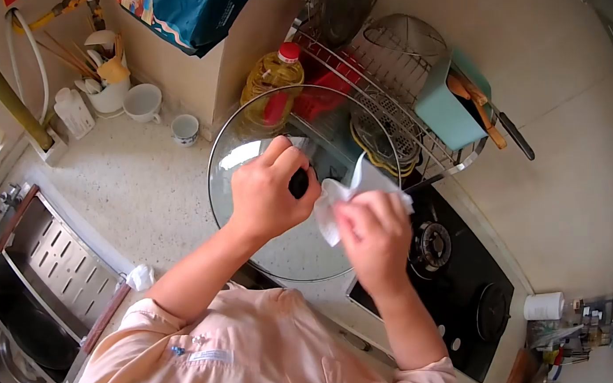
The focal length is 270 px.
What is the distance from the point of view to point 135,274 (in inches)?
16.79

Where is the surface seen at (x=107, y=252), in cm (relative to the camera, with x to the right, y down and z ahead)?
(-41.1, 12.2, 43.9)

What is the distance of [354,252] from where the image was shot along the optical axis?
0.917 ft

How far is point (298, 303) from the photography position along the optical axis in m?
0.403

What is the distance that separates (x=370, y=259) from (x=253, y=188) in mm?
136

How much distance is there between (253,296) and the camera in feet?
1.487

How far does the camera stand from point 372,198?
0.271 metres

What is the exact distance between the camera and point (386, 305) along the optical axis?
28.6 cm

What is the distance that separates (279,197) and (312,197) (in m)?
0.042

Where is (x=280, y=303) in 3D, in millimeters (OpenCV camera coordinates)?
(-39, 174, 395)

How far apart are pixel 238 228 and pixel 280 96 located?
273 mm

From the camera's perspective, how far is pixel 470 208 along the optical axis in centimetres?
89.6

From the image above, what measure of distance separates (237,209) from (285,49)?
0.278 metres

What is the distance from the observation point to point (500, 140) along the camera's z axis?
35.8 cm

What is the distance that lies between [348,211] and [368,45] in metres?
0.475

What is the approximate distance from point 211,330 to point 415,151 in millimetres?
605

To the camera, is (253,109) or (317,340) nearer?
(317,340)

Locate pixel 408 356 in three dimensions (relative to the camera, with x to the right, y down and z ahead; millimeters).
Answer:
(145, 220, 300)

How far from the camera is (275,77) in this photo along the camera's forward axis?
43.9cm
